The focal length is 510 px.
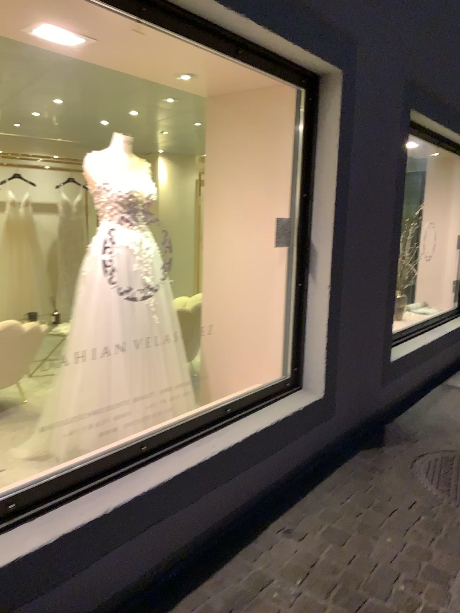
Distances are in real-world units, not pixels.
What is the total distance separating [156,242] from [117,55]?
0.90 metres

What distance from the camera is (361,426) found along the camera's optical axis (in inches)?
128

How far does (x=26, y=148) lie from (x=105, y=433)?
3183 millimetres

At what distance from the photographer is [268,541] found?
2096 mm

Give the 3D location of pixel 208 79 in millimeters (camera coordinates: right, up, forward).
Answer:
(-108, 1154, 2672)

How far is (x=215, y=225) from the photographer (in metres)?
3.10

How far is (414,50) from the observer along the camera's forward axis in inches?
130

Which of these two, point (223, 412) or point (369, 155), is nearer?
point (223, 412)

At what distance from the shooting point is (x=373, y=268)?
10.4 ft

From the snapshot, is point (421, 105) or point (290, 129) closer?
point (290, 129)

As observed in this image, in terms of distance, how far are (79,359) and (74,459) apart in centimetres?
83

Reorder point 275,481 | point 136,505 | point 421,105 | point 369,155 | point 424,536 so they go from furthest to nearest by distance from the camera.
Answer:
point 421,105 → point 369,155 → point 275,481 → point 424,536 → point 136,505

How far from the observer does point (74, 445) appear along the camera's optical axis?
2.71m

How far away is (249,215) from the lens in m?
2.92

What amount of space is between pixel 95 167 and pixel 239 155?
2.75 feet

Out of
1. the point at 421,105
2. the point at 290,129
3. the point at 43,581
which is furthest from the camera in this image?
the point at 421,105

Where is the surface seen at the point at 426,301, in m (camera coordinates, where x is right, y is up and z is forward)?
(1.69, -0.02, 4.38)

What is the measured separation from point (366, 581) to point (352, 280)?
1608 mm

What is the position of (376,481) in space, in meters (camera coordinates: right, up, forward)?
(0.75, -0.92, 2.59)

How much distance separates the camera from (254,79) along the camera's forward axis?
260 centimetres

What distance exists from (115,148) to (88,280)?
27.5 inches

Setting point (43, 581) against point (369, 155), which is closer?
point (43, 581)

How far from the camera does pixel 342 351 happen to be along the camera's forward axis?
2.95 meters
